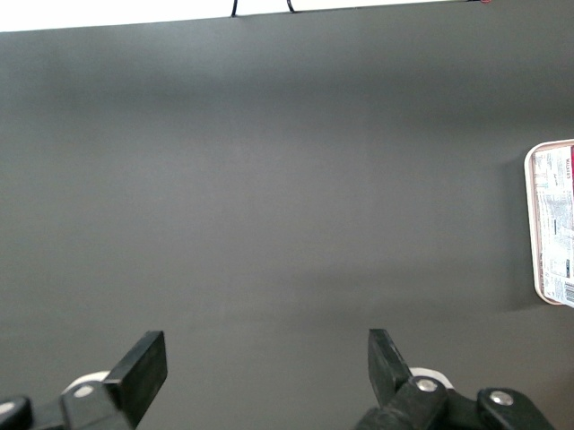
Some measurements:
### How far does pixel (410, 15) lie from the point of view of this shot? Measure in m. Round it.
That's 0.56 meters.

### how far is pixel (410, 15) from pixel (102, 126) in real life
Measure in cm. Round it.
Looks like 53 centimeters.

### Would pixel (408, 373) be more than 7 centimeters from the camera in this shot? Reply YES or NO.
YES

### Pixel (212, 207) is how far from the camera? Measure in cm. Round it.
About 58 centimeters from the camera.

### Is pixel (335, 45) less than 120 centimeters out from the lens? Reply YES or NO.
YES

